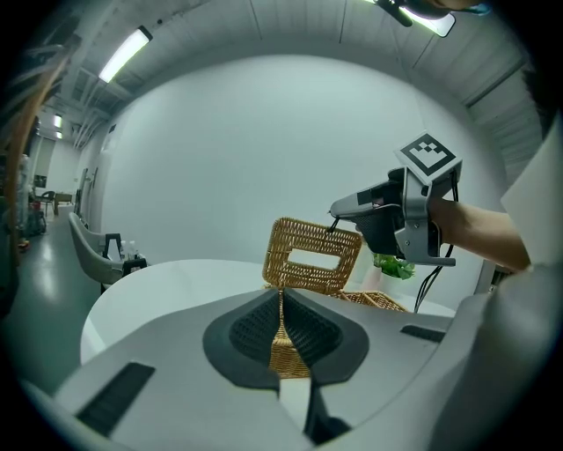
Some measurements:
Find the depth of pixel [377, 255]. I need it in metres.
0.401

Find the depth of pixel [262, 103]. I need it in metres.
0.622

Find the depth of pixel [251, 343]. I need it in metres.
0.065

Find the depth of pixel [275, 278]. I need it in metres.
0.249

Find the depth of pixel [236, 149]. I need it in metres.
0.641

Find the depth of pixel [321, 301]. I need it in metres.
0.079

